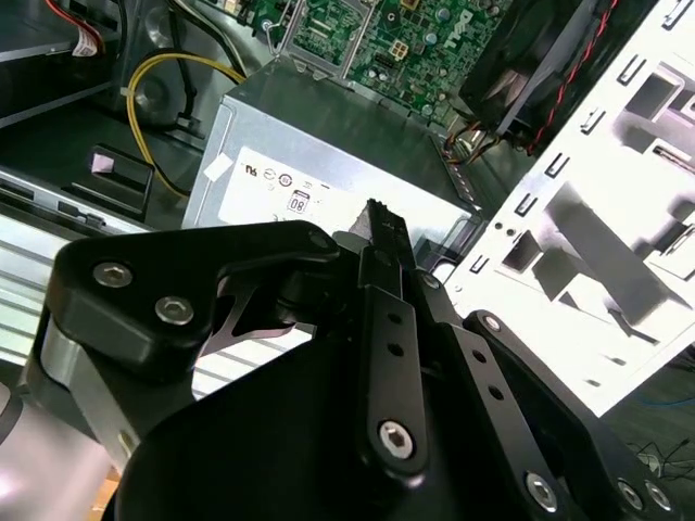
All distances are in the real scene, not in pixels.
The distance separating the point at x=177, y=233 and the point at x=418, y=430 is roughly 65 millimetres.
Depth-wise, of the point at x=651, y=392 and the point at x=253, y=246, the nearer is the point at x=253, y=246.
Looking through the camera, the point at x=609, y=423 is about 1795 millimetres away.
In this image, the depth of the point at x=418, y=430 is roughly 68 millimetres.
